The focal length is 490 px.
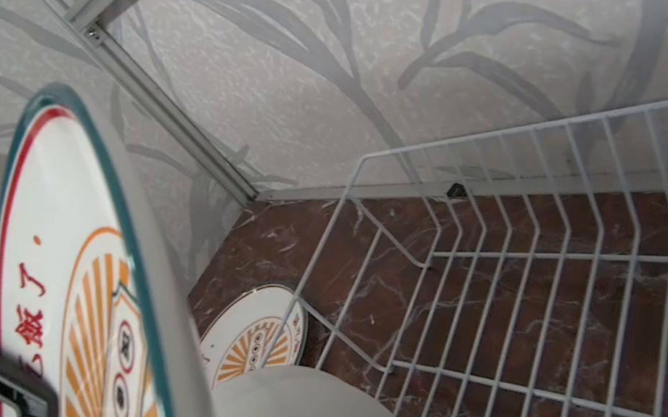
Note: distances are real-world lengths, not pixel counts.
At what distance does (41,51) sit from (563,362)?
775 millimetres

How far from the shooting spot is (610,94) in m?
0.427

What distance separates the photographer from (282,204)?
810 mm

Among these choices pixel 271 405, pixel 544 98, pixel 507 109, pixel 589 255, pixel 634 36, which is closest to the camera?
pixel 271 405

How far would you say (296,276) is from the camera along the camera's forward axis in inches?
26.00

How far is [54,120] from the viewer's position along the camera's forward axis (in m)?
0.125

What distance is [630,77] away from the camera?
40.6 centimetres

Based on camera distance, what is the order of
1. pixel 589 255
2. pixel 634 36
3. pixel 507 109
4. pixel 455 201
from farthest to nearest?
pixel 455 201 → pixel 507 109 → pixel 589 255 → pixel 634 36

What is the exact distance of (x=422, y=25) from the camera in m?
0.465

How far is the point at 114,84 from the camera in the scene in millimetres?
785

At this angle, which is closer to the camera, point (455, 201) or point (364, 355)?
point (364, 355)

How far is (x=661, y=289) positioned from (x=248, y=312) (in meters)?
0.448

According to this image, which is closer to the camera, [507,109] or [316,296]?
[507,109]

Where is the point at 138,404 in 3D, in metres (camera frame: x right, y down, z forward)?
(-0.052, 0.048, 0.129)

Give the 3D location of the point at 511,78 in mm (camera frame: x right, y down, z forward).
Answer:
(167, -115, 463)

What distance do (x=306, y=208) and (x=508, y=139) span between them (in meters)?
0.330

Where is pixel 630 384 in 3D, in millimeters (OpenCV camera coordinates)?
(202, 112, 346)

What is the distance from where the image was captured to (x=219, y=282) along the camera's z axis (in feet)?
2.532

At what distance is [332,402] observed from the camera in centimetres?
32.8

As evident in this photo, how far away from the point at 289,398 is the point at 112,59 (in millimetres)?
647

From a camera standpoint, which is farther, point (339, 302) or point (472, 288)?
point (339, 302)

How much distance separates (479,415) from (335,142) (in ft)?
1.279

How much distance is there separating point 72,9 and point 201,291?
0.435 m
